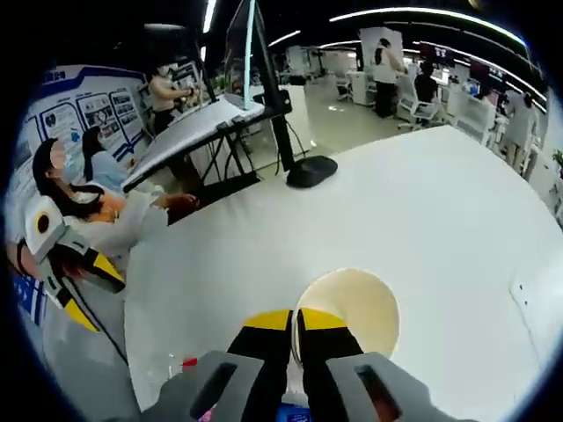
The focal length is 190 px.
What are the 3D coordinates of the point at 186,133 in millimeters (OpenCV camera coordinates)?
(-175, -147, 252)

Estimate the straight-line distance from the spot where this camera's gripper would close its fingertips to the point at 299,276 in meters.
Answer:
0.088

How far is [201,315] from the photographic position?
191mm

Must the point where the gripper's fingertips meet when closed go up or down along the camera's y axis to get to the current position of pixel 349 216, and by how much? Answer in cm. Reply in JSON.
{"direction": "up", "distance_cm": 6.0}

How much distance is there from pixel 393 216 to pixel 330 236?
106mm

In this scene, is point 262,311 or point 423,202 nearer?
point 262,311

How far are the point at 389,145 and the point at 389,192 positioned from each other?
20.4 cm

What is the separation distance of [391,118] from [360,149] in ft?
9.659

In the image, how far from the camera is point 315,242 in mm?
244

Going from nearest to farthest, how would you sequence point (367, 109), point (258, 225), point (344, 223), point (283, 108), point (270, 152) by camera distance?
point (344, 223) < point (258, 225) < point (283, 108) < point (270, 152) < point (367, 109)

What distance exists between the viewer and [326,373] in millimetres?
46

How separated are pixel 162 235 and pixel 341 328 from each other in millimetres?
365

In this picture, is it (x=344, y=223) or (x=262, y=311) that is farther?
(x=344, y=223)

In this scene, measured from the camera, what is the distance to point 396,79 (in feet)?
5.588

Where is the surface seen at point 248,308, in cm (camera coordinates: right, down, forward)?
(-4.9, 10.2, 19.4)

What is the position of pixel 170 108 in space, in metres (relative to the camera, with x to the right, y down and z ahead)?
(-1.387, -1.282, 1.503)

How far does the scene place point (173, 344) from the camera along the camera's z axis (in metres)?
0.162

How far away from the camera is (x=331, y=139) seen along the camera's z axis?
203.5cm

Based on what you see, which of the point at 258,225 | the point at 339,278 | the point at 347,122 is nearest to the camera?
the point at 339,278

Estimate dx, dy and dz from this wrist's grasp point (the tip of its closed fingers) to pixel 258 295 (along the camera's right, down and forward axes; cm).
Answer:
(-5.0, 3.4, 7.6)

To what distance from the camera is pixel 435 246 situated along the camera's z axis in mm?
203

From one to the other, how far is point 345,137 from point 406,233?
2.131 metres

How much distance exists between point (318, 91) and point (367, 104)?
1.561 m

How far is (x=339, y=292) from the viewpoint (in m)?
0.119

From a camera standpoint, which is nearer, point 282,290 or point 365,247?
point 282,290

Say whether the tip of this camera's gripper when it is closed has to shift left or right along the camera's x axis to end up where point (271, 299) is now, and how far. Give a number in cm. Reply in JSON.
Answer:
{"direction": "left", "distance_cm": 3.4}

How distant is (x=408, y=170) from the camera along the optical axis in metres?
0.325
